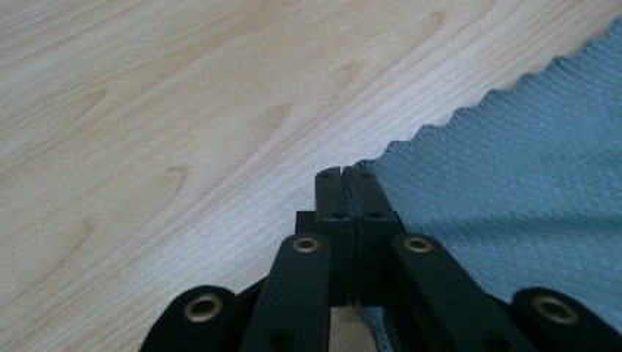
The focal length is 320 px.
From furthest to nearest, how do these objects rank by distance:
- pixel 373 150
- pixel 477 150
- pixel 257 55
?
pixel 257 55, pixel 373 150, pixel 477 150

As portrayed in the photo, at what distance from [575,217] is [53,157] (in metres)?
0.20

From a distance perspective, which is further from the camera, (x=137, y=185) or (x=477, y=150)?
(x=137, y=185)

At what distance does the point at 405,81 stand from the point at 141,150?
117 mm

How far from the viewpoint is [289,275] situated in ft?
0.21

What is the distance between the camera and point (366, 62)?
141mm

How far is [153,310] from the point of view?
4.37 inches

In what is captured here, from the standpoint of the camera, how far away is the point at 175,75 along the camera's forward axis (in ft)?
0.50

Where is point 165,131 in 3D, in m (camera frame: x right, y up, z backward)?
(-0.065, 0.020, -0.140)

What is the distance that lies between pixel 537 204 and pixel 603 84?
4.7cm

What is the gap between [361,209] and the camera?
0.264 ft

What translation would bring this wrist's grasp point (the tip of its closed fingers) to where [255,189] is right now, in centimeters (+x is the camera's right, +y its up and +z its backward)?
(-3.1, 0.2, -1.0)

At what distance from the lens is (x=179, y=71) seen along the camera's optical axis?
6.02 inches

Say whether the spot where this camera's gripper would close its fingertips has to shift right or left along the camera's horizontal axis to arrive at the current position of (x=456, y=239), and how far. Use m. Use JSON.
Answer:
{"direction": "right", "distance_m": 0.031}

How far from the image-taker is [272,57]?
0.15m

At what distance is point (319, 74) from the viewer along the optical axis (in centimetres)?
14.2

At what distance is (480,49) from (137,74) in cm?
16.0

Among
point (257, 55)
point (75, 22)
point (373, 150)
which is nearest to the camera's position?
point (373, 150)

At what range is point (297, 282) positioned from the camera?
0.06m

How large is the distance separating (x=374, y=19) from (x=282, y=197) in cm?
9.6

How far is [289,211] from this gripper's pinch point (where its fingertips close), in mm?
19

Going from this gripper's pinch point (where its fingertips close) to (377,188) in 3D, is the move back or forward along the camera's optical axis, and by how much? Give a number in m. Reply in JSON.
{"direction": "back", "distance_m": 0.025}

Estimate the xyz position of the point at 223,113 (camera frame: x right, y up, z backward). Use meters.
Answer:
(-0.038, 0.028, -0.140)

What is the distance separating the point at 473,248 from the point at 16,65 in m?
0.23

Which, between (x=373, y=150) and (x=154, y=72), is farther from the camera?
(x=154, y=72)

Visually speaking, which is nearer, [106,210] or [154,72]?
[106,210]

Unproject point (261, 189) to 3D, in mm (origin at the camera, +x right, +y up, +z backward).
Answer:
(-19, -5, -124)
